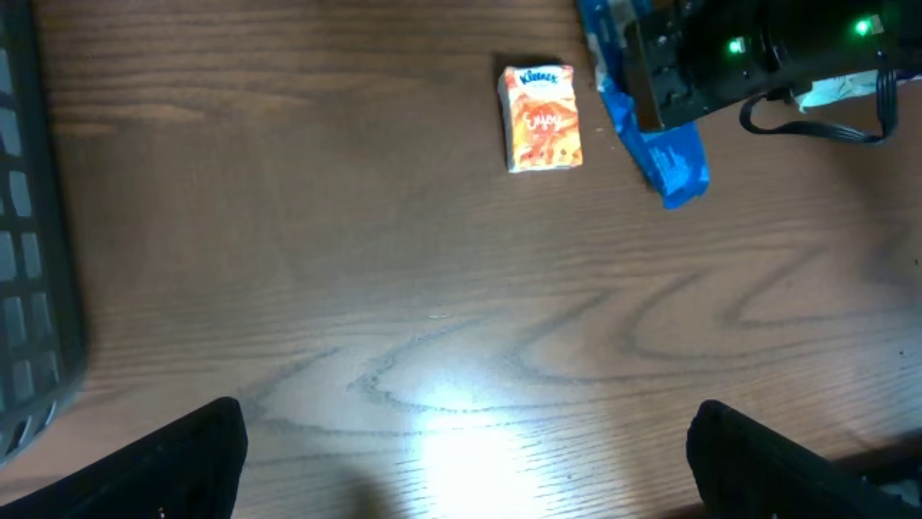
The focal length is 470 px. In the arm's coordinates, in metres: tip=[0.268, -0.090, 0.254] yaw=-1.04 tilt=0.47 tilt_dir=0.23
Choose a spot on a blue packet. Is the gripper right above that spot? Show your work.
Blue packet: at (667, 152)
Where the gripper would land: (410, 299)
Offset right in the picture ≈ 0.196 m
Offset up in the picture ≈ 0.117 m
Picture right, in the arm's axes = (cos(yaw), sin(yaw)) = (cos(-1.04), sin(-1.04)) = (0.506, -0.862)
Picture up, in the arm's axes = (-sin(yaw), cos(yaw)) = (0.862, 0.506)
Move = offset right × picture right + offset up × picture up = 0.196 × (0.506, -0.862) + 0.117 × (0.862, 0.506) = (0.200, -0.110) m
Target = tip + move = (0.268, -0.090) + (0.200, -0.110) = (0.468, -0.200) m
Length of the move = √(0.200² + (-0.110)²) = 0.228 m
Lined up (within 0.02 m)? 0.228 ≥ 0.02, so no
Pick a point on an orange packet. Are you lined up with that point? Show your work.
Orange packet: at (536, 88)
Where the gripper would land: (410, 299)
Offset right in the picture ≈ 0.088 m
Offset up in the picture ≈ 0.156 m
Picture right, in the arm's axes = (cos(yaw), sin(yaw)) = (cos(-1.04), sin(-1.04)) = (0.506, -0.862)
Picture up, in the arm's axes = (-sin(yaw), cos(yaw)) = (0.862, 0.506)
Move = offset right × picture right + offset up × picture up = 0.088 × (0.506, -0.862) + 0.156 × (0.862, 0.506) = (0.179, 0.003) m
Target = tip + move = (0.268, -0.090) + (0.179, 0.003) = (0.447, -0.087) m
Length of the move = √(0.179² + 0.003²) = 0.179 m
Lined up (within 0.02 m)? 0.179 ≥ 0.02, so no
